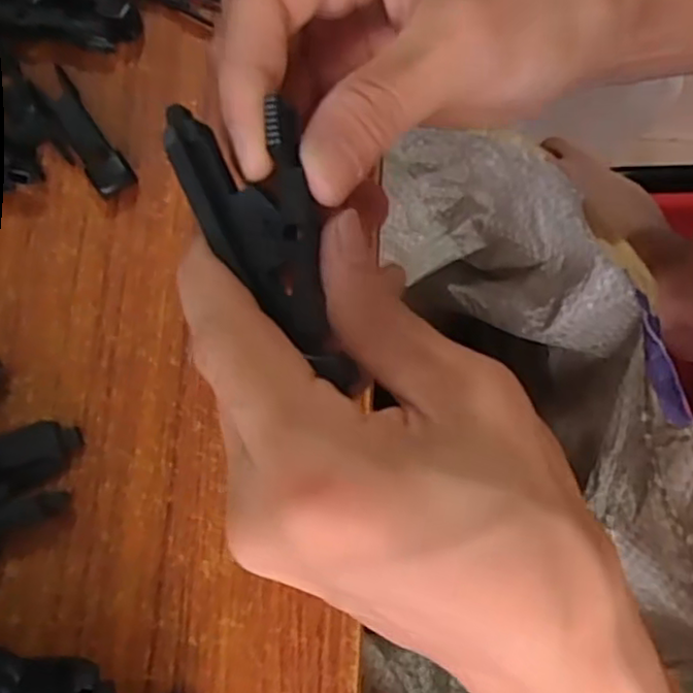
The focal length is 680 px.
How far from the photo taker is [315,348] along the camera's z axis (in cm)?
15.4

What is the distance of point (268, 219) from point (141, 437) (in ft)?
0.342

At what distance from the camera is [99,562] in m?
0.217

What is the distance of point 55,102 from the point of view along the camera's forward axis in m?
0.242

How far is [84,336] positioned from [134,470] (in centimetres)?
4.9

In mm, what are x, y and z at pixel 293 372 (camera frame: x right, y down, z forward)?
(-10, 5, 135)

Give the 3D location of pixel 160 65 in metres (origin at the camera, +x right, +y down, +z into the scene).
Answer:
(-0.069, -0.104, 0.254)

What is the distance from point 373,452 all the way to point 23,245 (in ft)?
0.565

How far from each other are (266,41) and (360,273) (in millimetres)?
57

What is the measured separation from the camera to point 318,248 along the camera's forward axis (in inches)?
6.10

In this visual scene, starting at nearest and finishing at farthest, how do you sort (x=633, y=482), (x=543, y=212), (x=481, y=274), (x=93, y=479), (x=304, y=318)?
(x=304, y=318) → (x=93, y=479) → (x=633, y=482) → (x=543, y=212) → (x=481, y=274)

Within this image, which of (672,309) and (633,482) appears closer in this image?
(633,482)

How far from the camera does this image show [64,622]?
21.4cm

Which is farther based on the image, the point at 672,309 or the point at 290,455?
the point at 672,309

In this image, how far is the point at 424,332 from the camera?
0.496ft

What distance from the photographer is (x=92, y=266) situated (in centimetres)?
23.8

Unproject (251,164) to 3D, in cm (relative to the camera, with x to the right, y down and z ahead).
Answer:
(-2.2, -4.1, 15.6)

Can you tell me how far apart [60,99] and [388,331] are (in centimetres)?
16.8

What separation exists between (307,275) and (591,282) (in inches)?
7.63

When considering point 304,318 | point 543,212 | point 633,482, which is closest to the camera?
point 304,318

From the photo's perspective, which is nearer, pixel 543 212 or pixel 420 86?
pixel 420 86

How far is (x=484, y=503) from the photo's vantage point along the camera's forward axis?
0.420 ft

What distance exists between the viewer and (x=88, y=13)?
0.796ft
